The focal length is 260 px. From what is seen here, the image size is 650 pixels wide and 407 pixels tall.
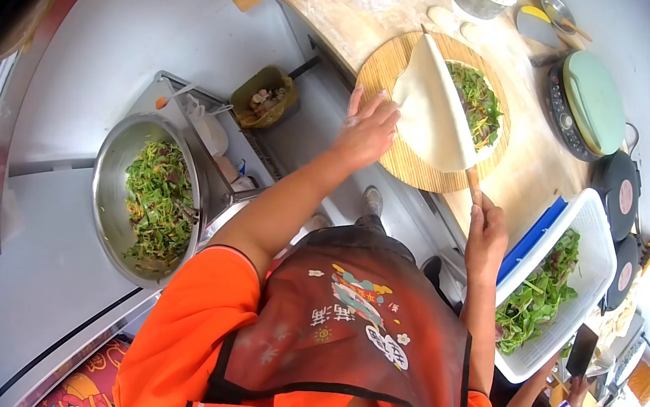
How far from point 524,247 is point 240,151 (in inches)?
39.63

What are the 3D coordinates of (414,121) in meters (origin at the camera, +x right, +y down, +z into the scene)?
(0.172, -0.164, 0.466)

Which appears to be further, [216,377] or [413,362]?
[413,362]

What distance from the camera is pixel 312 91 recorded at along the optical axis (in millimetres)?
1309

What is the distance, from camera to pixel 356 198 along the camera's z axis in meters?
1.33

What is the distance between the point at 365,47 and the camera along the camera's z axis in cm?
48.8

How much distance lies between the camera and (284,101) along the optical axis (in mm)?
1042

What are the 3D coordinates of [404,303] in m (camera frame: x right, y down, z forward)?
(0.102, 0.128, 0.303)

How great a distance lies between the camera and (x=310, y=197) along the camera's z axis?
1.351 feet

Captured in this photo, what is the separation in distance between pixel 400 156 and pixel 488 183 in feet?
0.70

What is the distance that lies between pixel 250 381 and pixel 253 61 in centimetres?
108.9

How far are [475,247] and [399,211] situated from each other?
1.03 metres

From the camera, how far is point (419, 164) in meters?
0.50

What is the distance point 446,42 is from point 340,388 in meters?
0.64

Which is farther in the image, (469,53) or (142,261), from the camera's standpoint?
(142,261)

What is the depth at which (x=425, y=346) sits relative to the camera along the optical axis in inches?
9.62

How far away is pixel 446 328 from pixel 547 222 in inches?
14.05

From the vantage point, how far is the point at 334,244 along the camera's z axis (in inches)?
16.21

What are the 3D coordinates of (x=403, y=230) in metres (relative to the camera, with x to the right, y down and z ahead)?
(0.448, 0.151, 1.421)

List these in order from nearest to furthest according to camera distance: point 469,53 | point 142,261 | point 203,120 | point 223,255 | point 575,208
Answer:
point 223,255
point 575,208
point 469,53
point 142,261
point 203,120

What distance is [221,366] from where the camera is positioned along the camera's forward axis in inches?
6.00

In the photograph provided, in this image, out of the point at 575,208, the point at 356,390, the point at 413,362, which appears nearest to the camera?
the point at 356,390

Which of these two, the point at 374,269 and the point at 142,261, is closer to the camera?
the point at 374,269
